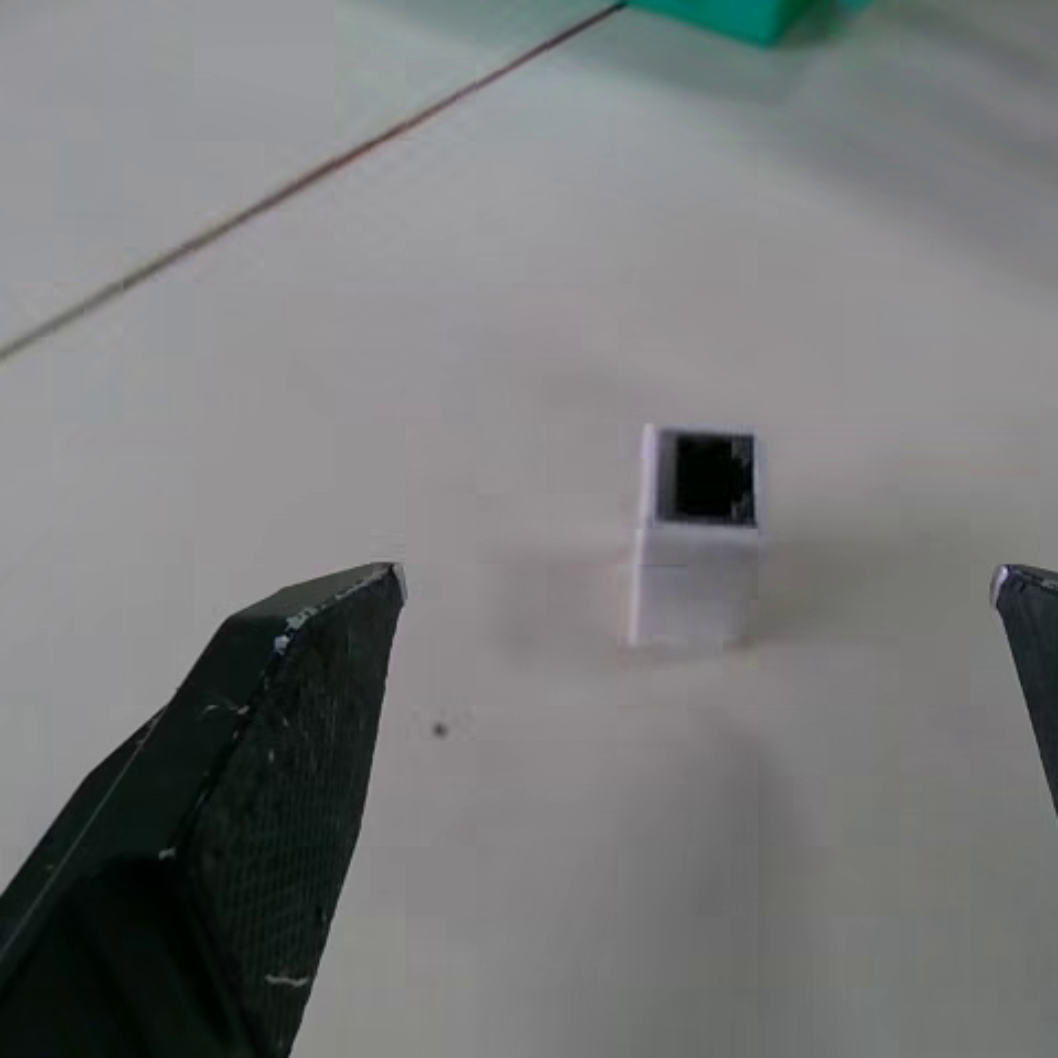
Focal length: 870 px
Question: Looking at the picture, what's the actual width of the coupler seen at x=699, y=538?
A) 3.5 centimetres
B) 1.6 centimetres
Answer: B

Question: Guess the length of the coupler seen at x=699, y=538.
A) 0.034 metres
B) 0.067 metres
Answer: A

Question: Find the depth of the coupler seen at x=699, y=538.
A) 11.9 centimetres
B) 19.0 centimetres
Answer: A

